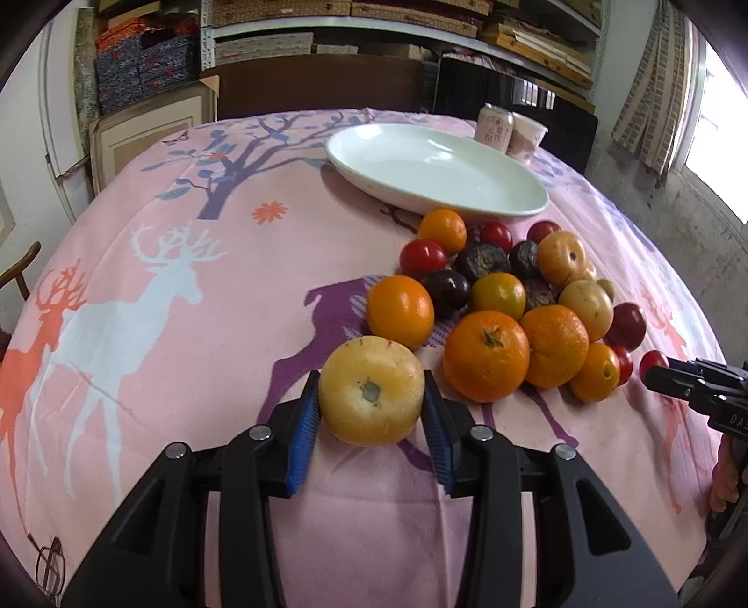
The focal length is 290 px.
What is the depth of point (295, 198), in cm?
25.0
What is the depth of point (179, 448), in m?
0.064
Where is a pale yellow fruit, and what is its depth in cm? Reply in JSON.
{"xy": [370, 379], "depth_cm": 9.6}
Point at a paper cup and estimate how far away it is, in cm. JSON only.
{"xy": [528, 133], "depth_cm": 38.2}
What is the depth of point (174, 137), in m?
0.404
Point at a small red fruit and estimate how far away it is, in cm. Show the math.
Position in the image: (421, 256)
Edge pixels: (400, 267), (442, 248)
Span in pixels = √((442 − 400)² + (267 − 248)²) = 46 px
Real span ≈ 2.9 cm
Depth = focal length × real span / span in pixels = 290 × 2.9 / 46 = 18.3 cm
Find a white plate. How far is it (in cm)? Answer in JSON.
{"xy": [421, 170], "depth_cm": 31.3}
